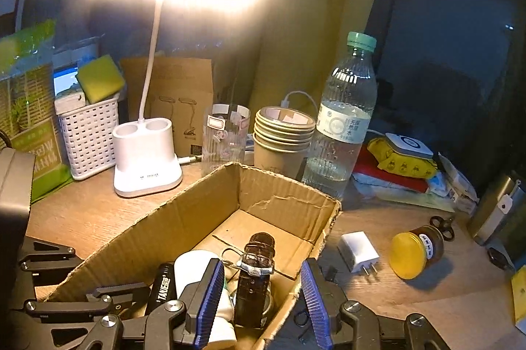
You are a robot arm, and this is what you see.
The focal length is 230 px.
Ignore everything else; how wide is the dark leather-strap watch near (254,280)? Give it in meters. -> 0.022 m
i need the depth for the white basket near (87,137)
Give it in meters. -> 0.248 m
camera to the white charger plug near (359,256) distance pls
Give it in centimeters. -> 22.4 cm
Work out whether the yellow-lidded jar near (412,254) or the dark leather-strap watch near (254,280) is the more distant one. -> the yellow-lidded jar
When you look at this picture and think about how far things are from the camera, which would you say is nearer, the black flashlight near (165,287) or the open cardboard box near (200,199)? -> the black flashlight
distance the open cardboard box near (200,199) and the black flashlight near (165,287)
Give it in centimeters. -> 9.2 cm
